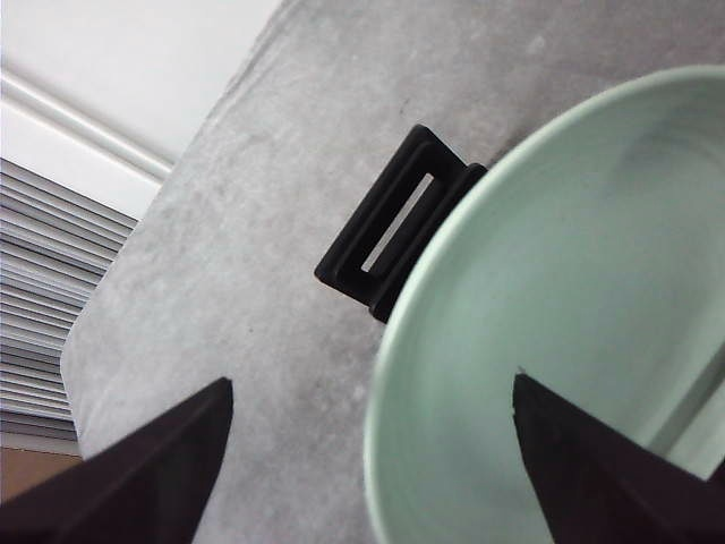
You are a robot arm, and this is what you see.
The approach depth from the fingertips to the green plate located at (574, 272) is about 52 millimeters.
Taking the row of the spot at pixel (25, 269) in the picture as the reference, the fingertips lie below it.
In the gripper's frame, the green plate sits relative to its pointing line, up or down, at 11 millimeters up.
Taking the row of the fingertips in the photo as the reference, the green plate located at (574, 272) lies above it.
